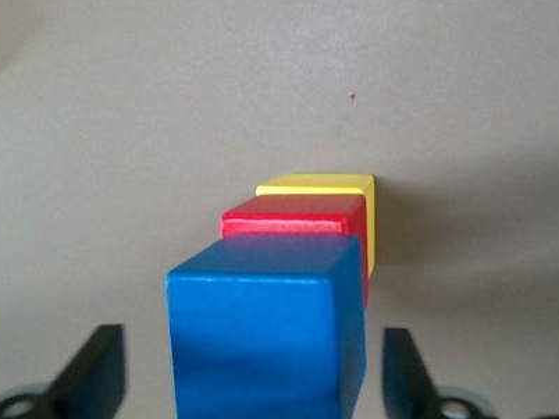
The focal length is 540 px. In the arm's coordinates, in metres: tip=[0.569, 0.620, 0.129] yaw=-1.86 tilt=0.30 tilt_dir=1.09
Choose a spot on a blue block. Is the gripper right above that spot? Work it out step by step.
Blue block: at (264, 308)
Where the gripper would land: (258, 349)
Offset right in the image: about 0.009 m
Offset up in the image: about 0.020 m
Image right, in the arm's axes = (cos(yaw), sin(yaw)) = (cos(-1.86), sin(-1.86)) = (-0.285, -0.958)
Image up, in the arm's axes = (-sin(yaw), cos(yaw)) = (0.958, -0.285)
Move = offset right * image right + offset up * image up = 0.009 * (-0.285, -0.958) + 0.020 * (0.958, -0.285) = (0.017, -0.014) m
Target = tip + move = (0.569, 0.620) + (0.017, -0.014) = (0.586, 0.606) m
Length of the move = sqrt(0.017^2 + (-0.014)^2) = 0.022 m
Lined up (within 0.02 m)? 0.022 >= 0.02, so no
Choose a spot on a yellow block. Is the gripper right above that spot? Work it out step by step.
Yellow block: at (308, 183)
Where the gripper would land: (258, 349)
Offset right in the image: about -0.012 m (measured in the arm's xy plane; from this camera angle, the point appears right of the landing spot)
Offset up in the image: about 0.039 m
Image right, in the arm's axes = (cos(yaw), sin(yaw)) = (cos(-1.86), sin(-1.86)) = (-0.285, -0.958)
Image up, in the arm's axes = (-sin(yaw), cos(yaw)) = (0.958, -0.285)
Move = offset right * image right + offset up * image up = -0.012 * (-0.285, -0.958) + 0.039 * (0.958, -0.285) = (0.041, 0.000) m
Target = tip + move = (0.569, 0.620) + (0.041, 0.000) = (0.610, 0.620) m
Length of the move = sqrt(0.041^2 + 0.000^2) = 0.041 m
Lined up (within 0.02 m)? 0.041 >= 0.02, so no
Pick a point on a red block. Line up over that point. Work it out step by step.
Red block: at (273, 213)
Where the gripper would land: (258, 349)
Offset right in the image: about -0.006 m (measured in the arm's xy plane; from this camera angle, the point appears right of the landing spot)
Offset up in the image: about 0.036 m
Image right, in the arm's axes = (cos(yaw), sin(yaw)) = (cos(-1.86), sin(-1.86)) = (-0.285, -0.958)
Image up, in the arm's axes = (-sin(yaw), cos(yaw)) = (0.958, -0.285)
Move = offset right * image right + offset up * image up = -0.006 * (-0.285, -0.958) + 0.036 * (0.958, -0.285) = (0.036, -0.005) m
Target = tip + move = (0.569, 0.620) + (0.036, -0.005) = (0.605, 0.615) m
Length of the move = sqrt(0.036^2 + (-0.005)^2) = 0.036 m
Lined up before moving (within 0.02 m)? 0.036 >= 0.02, so no
